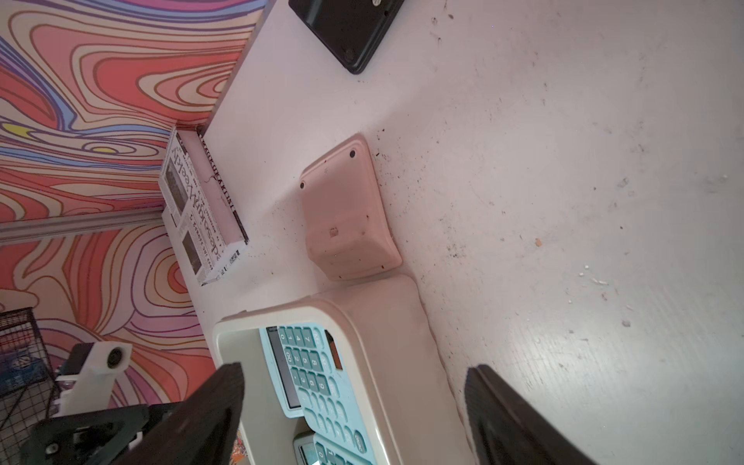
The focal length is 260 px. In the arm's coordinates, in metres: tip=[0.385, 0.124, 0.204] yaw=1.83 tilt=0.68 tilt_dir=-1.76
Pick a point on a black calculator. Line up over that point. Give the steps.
Black calculator: pixel (350, 28)
Going straight down, the gripper lands at: (480, 257)
Offset right in the image ≈ -0.141 m
Offset up in the image ≈ 0.213 m
Image right, in the arm's axes = (cos(yaw), sin(yaw)) = (cos(1.83), sin(1.83)) = (-0.256, 0.967)
Image up, in the arm's axes = (-sin(yaw), cos(yaw)) = (-0.967, -0.256)
Move = offset right · image right + offset up · image up = -0.141 · (-0.256, 0.967) + 0.213 · (-0.967, -0.256) = (-0.170, -0.191) m
New position = tip + move = (0.385, 0.124) + (-0.170, -0.191) = (0.215, -0.067) m
Length of the move = √((-0.170)² + (-0.191)²) = 0.256 m
Lined up already (within 0.02 m)? 0.256 ≥ 0.02, so no
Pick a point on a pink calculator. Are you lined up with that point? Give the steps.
Pink calculator: pixel (347, 213)
Going straight down, the gripper lands at: (480, 257)
Offset right in the image ≈ -0.140 m
Offset up in the image ≈ 0.032 m
Image right, in the arm's axes = (cos(yaw), sin(yaw)) = (cos(1.83), sin(1.83)) = (-0.256, 0.967)
Image up, in the arm's axes = (-sin(yaw), cos(yaw)) = (-0.967, -0.256)
Move = offset right · image right + offset up · image up = -0.140 · (-0.256, 0.967) + 0.032 · (-0.967, -0.256) = (0.005, -0.144) m
New position = tip + move = (0.385, 0.124) + (0.005, -0.144) = (0.390, -0.020) m
Length of the move = √(0.005² + (-0.144)²) = 0.144 m
Lined up (within 0.02 m)? 0.144 ≥ 0.02, so no
